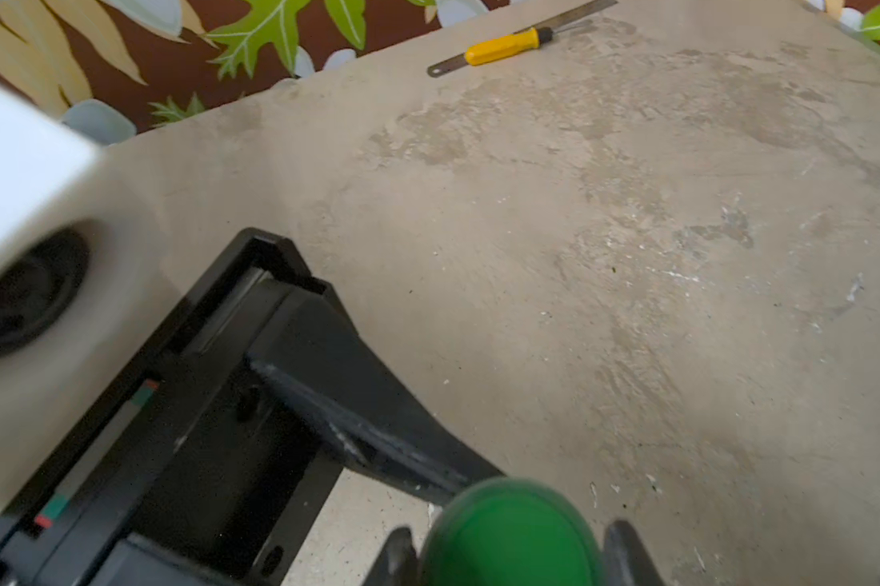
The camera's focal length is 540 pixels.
Q1. what depth is the green lid at (508, 561) at
A1. about 0.09 meters

